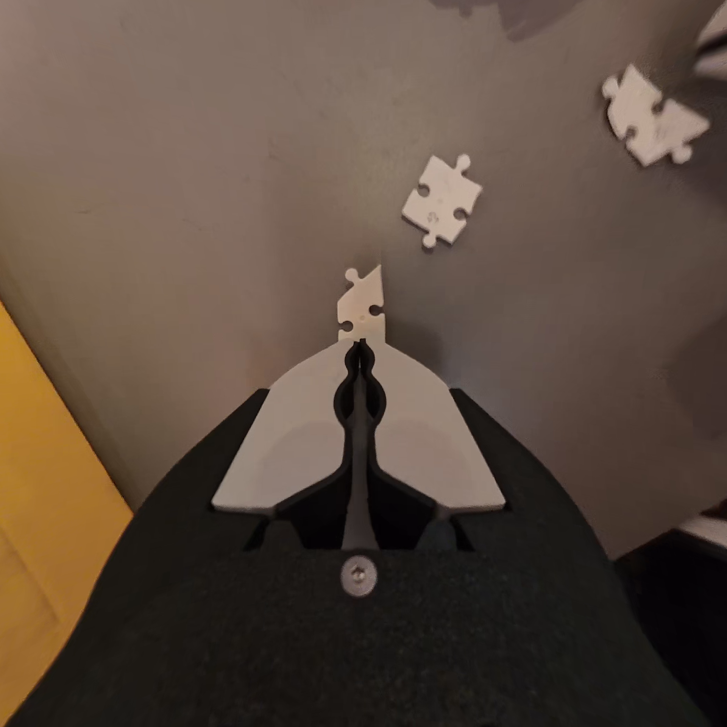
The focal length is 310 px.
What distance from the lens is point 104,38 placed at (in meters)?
0.135

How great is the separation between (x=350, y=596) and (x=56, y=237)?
202 mm

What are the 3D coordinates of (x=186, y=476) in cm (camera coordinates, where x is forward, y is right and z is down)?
(6.9, -4.0, 2.5)

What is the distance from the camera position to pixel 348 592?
0.048m

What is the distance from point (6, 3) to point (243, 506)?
0.242m

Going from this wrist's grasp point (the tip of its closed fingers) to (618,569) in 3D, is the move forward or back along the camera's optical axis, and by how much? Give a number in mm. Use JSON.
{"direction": "forward", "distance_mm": 19}

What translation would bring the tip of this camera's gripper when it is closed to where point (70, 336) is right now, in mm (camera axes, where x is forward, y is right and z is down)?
(11, -146, -4)

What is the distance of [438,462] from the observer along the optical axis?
7.2 cm

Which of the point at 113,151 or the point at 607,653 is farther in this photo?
the point at 113,151

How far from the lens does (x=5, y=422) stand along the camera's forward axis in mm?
129

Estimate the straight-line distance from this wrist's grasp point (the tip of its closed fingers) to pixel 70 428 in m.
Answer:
0.154

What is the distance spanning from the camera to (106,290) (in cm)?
15.0

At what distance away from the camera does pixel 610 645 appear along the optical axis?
0.045 metres

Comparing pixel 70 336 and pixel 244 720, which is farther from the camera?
pixel 70 336

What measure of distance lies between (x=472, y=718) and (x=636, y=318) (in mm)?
163

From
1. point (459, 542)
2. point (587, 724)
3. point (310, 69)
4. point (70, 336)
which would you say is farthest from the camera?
point (70, 336)

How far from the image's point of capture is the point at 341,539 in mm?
160

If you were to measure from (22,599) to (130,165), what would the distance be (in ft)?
0.589

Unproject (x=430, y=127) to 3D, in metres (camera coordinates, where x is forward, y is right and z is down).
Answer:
(0.133, 0.029, -0.103)

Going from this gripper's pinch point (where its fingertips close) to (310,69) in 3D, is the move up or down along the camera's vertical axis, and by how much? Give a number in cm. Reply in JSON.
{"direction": "up", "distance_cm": 11.8}

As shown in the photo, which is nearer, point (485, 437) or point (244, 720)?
point (244, 720)

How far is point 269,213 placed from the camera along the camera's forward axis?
0.463ft

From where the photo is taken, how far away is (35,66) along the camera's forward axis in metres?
0.138

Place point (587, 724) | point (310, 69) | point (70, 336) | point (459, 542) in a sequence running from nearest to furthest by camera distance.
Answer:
point (587, 724), point (459, 542), point (310, 69), point (70, 336)

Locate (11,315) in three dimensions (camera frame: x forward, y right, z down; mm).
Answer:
(154, -178, -24)

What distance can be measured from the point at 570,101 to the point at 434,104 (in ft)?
0.186

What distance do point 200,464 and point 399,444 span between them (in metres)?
0.048
